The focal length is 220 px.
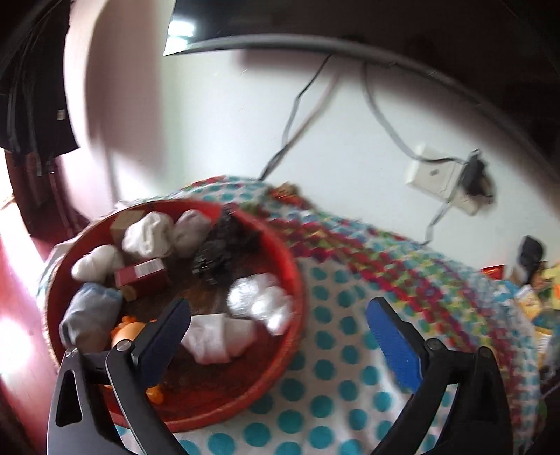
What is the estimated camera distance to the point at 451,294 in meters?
0.298

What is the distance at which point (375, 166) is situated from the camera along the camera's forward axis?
1.216 feet

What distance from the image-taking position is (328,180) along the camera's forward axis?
0.422 m

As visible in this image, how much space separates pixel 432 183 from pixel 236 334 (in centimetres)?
41.7

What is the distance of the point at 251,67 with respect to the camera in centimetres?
33.8

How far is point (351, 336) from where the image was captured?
22.6cm

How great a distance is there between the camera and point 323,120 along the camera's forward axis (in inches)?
14.16

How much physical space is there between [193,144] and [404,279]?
1.827 feet

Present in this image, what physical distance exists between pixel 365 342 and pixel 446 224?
1.096 feet

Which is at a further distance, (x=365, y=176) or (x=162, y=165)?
(x=162, y=165)

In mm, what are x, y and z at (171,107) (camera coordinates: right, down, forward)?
(-284, -344, 442)

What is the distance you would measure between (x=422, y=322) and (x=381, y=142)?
31.6cm

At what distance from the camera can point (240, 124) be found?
1.371ft

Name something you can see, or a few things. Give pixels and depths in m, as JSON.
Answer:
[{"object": "white rolled sock", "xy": [219, 338], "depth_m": 0.168}, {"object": "round red tray", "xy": [233, 390], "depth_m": 0.161}, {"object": "red box", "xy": [142, 277], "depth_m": 0.208}, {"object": "black bag", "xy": [224, 250], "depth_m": 0.256}, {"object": "socket", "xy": [438, 175], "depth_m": 0.319}]

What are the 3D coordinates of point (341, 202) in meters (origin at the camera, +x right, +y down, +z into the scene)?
(0.130, -0.074, 0.438)

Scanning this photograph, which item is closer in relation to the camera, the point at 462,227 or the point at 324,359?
the point at 324,359

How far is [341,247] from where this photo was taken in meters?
0.361

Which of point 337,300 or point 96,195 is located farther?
point 96,195
